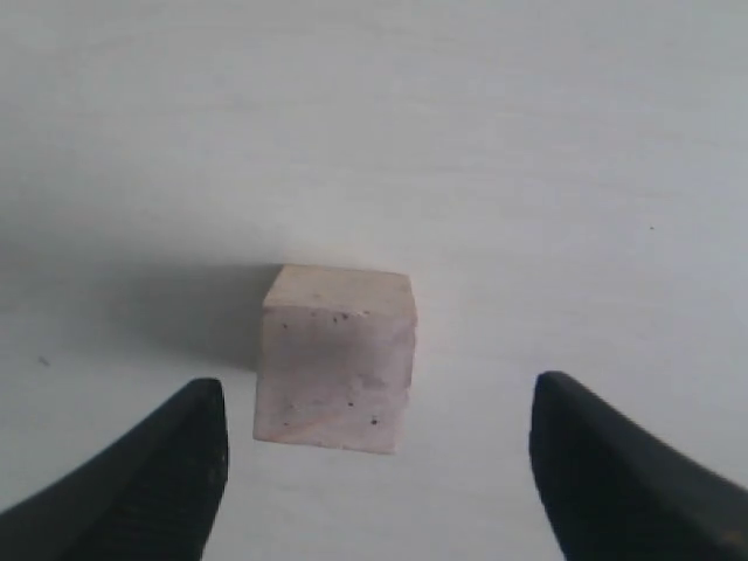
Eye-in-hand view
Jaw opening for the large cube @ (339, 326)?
4 cm
